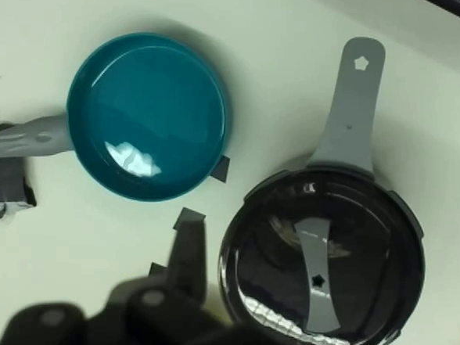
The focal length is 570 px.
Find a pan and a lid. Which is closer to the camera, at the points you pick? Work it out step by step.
Pan: pixel (149, 116), depth ≈ 40.8 cm
Lid: pixel (318, 267), depth ≈ 30.5 cm
Comparison: 30.5 < 40.8
Answer: lid
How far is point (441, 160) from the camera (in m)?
0.380
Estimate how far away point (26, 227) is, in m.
0.445
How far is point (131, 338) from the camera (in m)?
0.112
